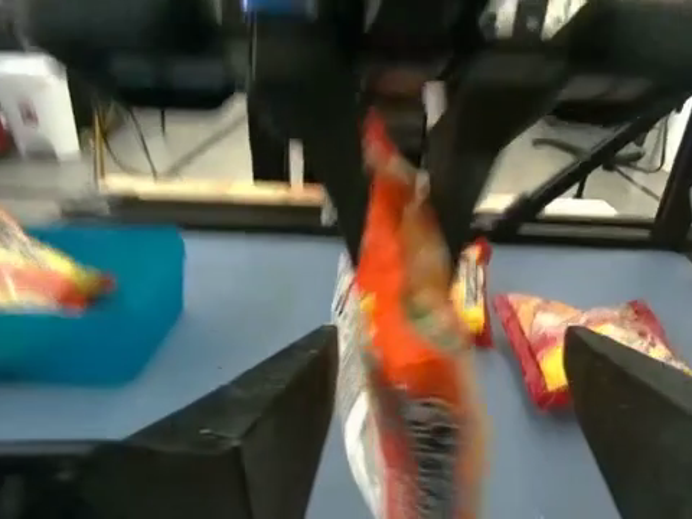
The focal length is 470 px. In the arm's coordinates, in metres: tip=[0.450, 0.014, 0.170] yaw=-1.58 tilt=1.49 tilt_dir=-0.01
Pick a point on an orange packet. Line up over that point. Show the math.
Orange packet: pixel (427, 413)
Going straight down, the gripper lands at: (453, 345)
Gap right in the picture ≈ -0.006 m
Gap up in the picture ≈ -0.013 m
Picture right, in the arm's axes = (cos(yaw), sin(yaw)) = (cos(-1.58), sin(-1.58)) = (-0.009, -1.000)
Picture up, in the arm's axes = (-sin(yaw), cos(yaw)) = (1.000, -0.009)
Move = gap right × picture right + gap up × picture up = -0.006 × (-0.009, -1.000) + (-0.013) × (1.000, -0.009) = (-0.013, 0.006) m
New position = tip + move = (0.450, 0.014) + (-0.013, 0.006) = (0.437, 0.020) m
Distance to move = √((-0.013)² + 0.006²) = 0.014 m
Lined up before the move (within 0.02 m)? 0.014 < 0.02, so yes
